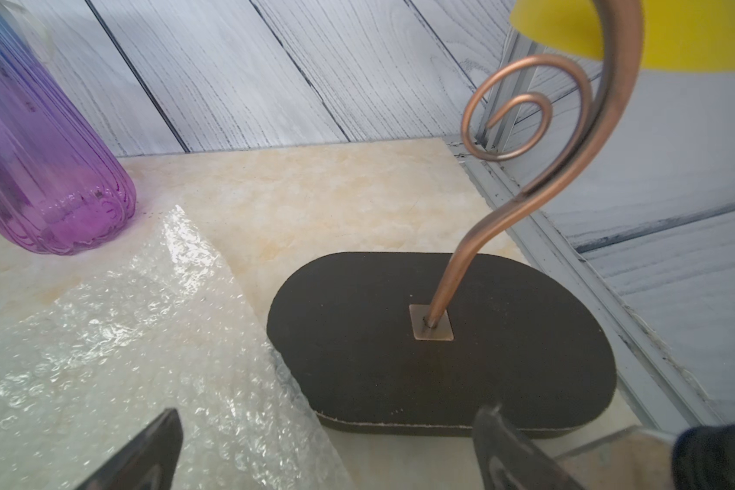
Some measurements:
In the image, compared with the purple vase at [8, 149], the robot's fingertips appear lower.
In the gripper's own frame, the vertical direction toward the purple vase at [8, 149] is up.
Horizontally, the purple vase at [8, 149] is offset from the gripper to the left.
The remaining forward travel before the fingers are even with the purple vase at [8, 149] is 0.154m.
